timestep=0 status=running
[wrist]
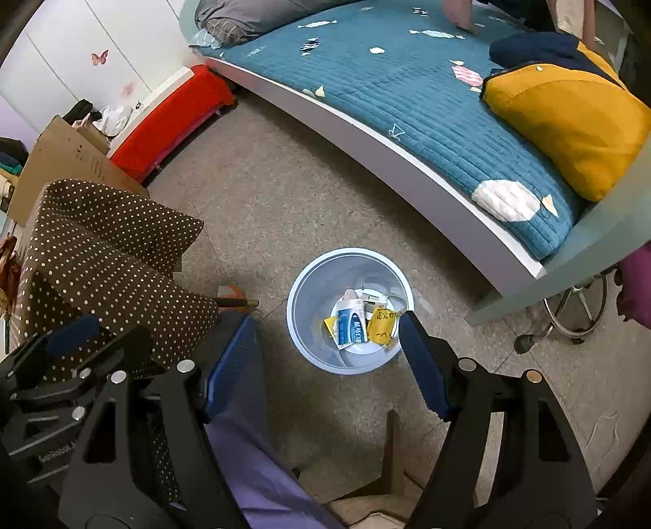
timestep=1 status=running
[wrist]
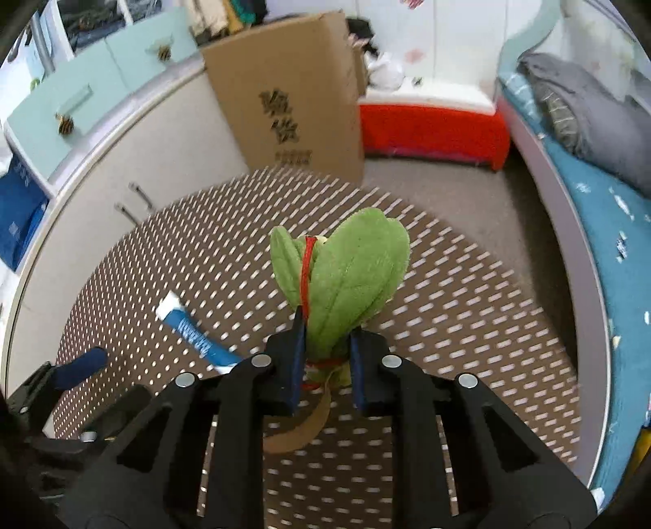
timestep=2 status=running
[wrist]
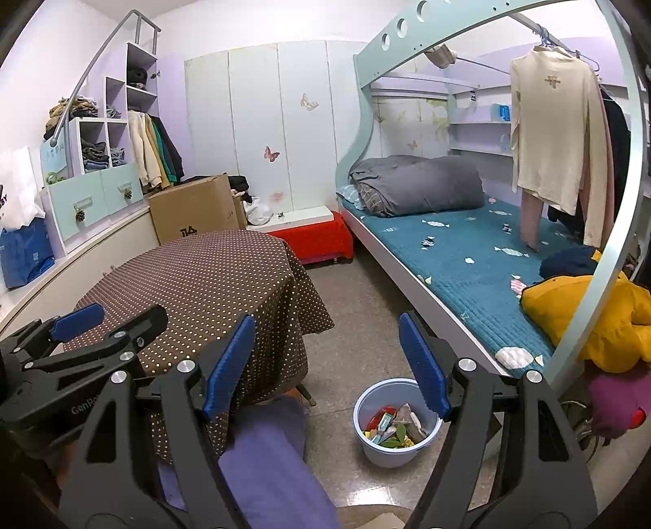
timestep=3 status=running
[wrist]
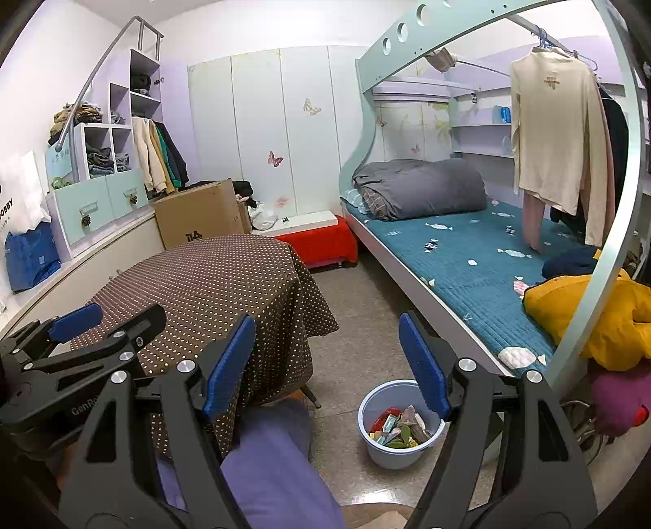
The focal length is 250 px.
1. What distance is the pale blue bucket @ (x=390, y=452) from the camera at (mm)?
448 millimeters
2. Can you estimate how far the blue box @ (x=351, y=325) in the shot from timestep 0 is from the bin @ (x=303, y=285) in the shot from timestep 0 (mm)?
211 millimeters
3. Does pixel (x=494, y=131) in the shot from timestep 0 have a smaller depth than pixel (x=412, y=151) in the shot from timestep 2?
Yes
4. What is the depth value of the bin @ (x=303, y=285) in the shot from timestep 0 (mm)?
508 millimeters
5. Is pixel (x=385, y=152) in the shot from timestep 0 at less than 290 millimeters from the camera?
No
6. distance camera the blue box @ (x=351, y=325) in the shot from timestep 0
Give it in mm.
635 millimeters
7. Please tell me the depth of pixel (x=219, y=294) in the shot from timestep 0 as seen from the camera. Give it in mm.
790 millimeters
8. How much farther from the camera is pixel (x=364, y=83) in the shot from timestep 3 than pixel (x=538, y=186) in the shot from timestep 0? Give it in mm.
1363 millimeters
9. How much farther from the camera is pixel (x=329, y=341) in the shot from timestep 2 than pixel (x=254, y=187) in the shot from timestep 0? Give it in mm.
210 millimeters
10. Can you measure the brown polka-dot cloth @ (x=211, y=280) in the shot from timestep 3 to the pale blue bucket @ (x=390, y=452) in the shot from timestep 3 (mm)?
570 millimeters
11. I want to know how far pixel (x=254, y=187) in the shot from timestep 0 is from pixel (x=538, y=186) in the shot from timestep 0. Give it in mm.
949 millimeters
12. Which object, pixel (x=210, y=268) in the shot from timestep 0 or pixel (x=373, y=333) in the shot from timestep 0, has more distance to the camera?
Pixel (x=210, y=268) in the shot from timestep 0
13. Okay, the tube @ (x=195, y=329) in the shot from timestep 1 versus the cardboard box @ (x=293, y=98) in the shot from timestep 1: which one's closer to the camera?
The tube
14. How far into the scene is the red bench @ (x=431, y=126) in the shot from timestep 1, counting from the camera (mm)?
1000 millimeters
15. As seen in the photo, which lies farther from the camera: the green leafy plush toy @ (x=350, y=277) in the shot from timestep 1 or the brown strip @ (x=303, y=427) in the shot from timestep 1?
The brown strip
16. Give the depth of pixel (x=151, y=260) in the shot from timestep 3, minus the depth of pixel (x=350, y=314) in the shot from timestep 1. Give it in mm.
526 millimeters
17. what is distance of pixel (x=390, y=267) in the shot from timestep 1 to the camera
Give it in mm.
95 millimeters
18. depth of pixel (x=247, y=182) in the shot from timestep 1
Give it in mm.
244 millimeters
